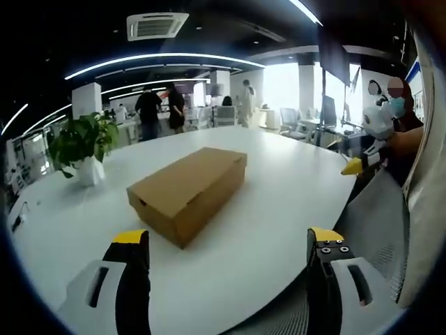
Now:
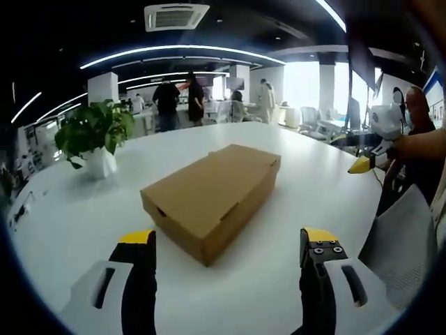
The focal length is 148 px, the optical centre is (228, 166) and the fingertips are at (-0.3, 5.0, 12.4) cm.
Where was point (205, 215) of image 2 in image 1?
[176, 201]
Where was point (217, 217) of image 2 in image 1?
[185, 202]
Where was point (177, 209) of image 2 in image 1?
[156, 198]
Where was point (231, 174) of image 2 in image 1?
[200, 171]
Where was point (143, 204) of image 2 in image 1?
[129, 200]
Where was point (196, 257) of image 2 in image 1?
[172, 240]
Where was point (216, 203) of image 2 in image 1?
[185, 192]
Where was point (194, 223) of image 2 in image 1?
[167, 207]
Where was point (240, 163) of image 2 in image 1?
[209, 162]
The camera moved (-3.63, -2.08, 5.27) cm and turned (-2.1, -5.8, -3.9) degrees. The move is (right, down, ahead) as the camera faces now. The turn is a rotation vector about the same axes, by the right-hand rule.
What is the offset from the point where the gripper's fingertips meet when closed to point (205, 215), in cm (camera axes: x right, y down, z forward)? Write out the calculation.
Same point in image 1: (176, 201)
Lens distortion: small
With the camera's turn undone = (176, 201) rotated by (2.1, 5.8, 3.9) degrees = (191, 191)
Parallax in y = 191 - 215 = -24 px
Pixels from centre = 191 - 166 = 25 px
Depth = (focal length * move down - pixels from centre * move ahead) / parallax = (148 * (-2.08) - 25 * 5.27) / (-24) = (-307.84 - 131.75) / (-24) = -439.59 / (-24) = 18.3 cm
Right of the camera ≈ -3.0 cm
Down from the camera ≈ 6.3 cm
From the fingertips = (right, down, depth) - fingertips = (-3.0, 6.3, 18.3) - (-0.3, 5.0, 12.4) = (-2.7, 1.3, 5.9) cm
Would the fingertips close on that exact spot? no
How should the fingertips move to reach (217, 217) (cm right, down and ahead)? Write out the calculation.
Same point in image 1: (185, 202)
Lens distortion: small
With the camera's turn undone = (185, 202) rotated by (2.1, 5.8, 3.9) degrees = (199, 193)
Parallax in y = 193 - 217 = -24 px
Pixels from centre = 193 - 166 = 27 px
Depth = (focal length * move down - pixels from centre * move ahead) / parallax = (148 * (-2.08) - 27 * 5.27) / (-24) = (-307.84 - 142.29) / (-24) = -450.13 / (-24) = 18.8 cm
Right of the camera ≈ -1.4 cm
Down from the camera ≈ 6.8 cm
From the fingertips = (right, down, depth) - fingertips = (-1.4, 6.8, 18.8) - (-0.3, 5.0, 12.4) = (-1.1, 1.8, 6.4) cm
Would the fingertips close on that exact spot? no
